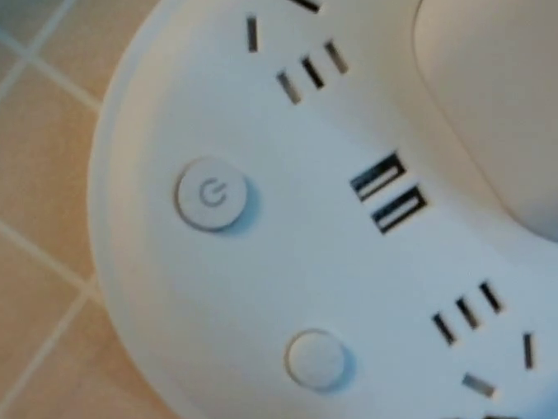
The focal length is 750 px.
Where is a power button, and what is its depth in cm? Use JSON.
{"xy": [212, 185], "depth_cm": 16.0}
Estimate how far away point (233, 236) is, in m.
0.162
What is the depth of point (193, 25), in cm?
16.7
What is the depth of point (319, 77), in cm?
16.6
